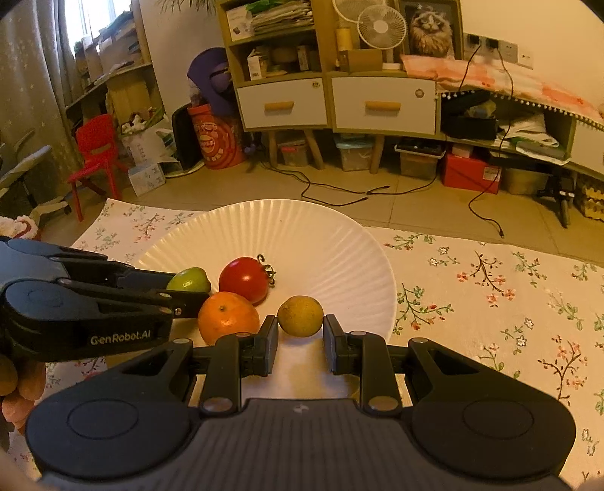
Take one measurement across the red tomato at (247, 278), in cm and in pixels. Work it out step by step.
Physical size ≈ 3.6 cm
Opposite edges: (223, 269), (268, 286)
Size in the image = √((268 - 223)² + (286 - 269)²) = 48 px
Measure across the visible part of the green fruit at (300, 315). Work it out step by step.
Physical size ≈ 2.2 cm
Opposite edges: (300, 295), (300, 337)
Size in the image = 337 - 295 = 42 px
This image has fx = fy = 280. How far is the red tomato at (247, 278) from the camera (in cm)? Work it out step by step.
Distance = focal length · physical size / size in the image = 280 · 3.6 / 48 = 21.0 cm
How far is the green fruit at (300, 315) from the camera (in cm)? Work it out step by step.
Distance = focal length · physical size / size in the image = 280 · 2.2 / 42 = 14.7 cm
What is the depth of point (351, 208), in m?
0.888
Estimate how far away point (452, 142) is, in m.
0.835
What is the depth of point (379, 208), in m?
0.869
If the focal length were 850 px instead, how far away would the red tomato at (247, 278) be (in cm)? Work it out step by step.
Distance = focal length · physical size / size in the image = 850 · 3.6 / 48 = 63.8 cm
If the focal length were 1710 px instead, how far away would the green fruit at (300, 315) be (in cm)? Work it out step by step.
Distance = focal length · physical size / size in the image = 1710 · 2.2 / 42 = 89.6 cm
